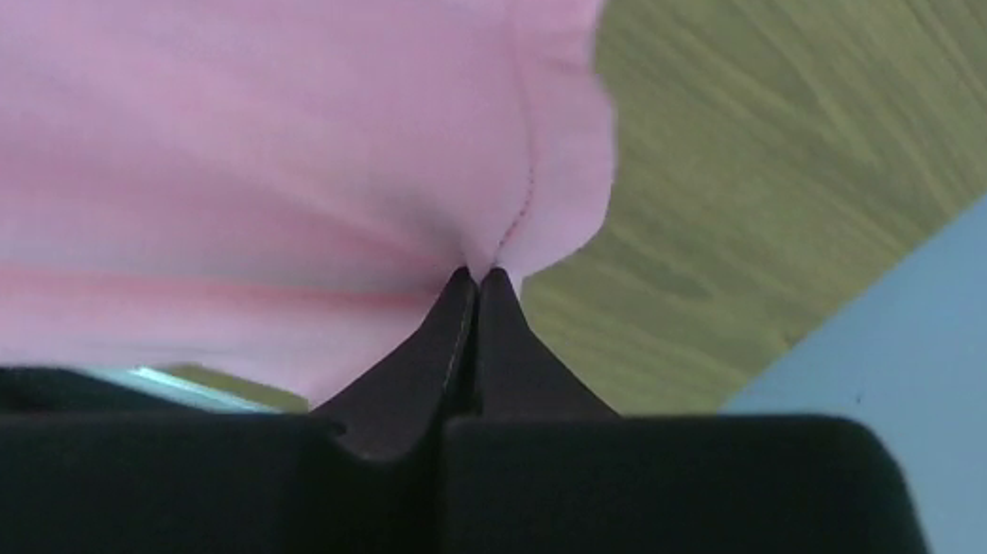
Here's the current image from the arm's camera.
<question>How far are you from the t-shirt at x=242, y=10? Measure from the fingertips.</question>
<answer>8.0 cm.</answer>
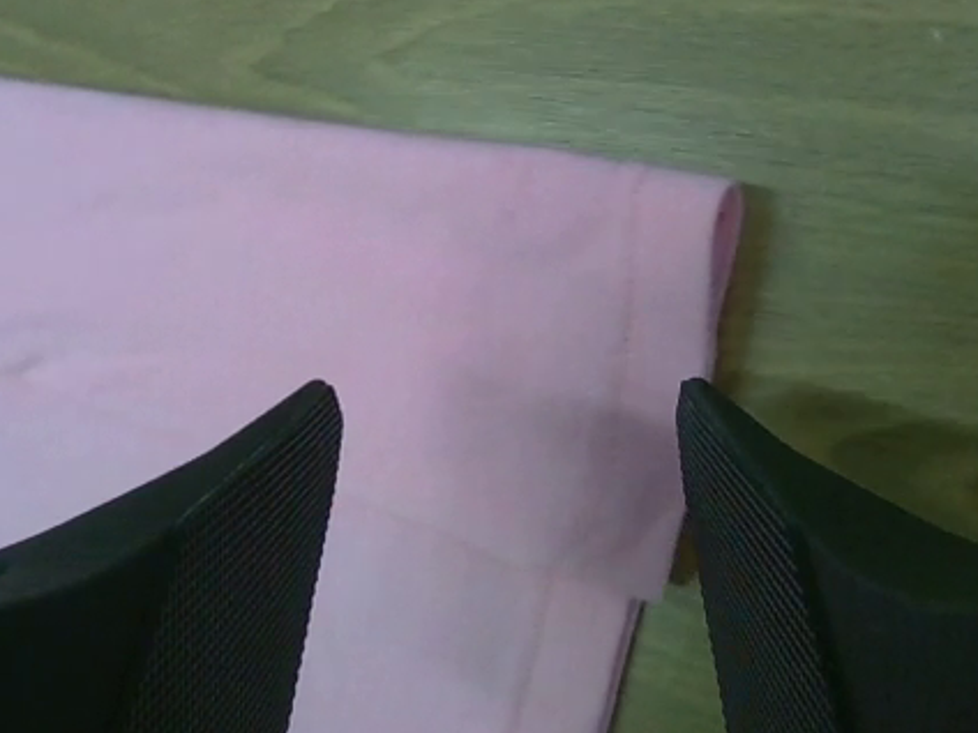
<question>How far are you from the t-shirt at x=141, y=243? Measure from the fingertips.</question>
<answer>14.2 cm.</answer>
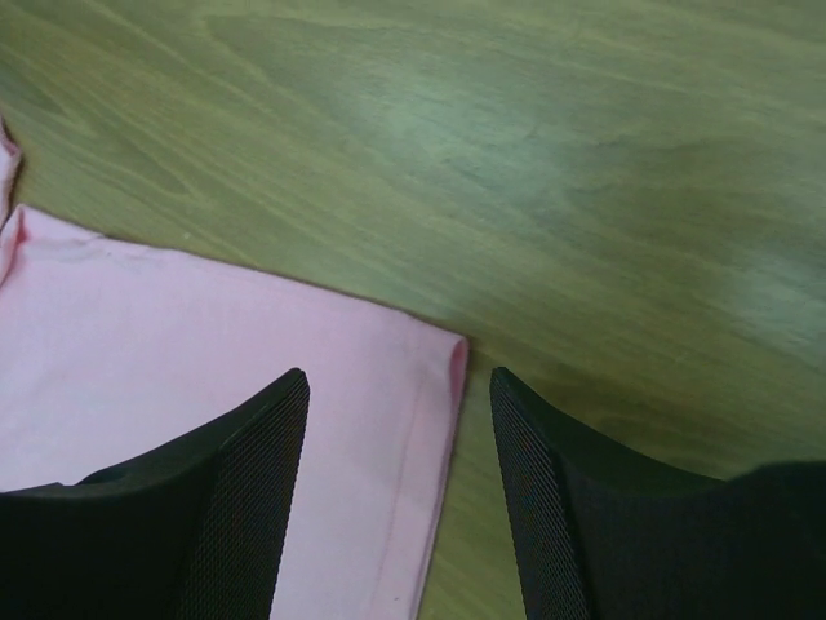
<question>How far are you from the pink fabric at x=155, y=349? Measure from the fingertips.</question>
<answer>17.0 cm.</answer>
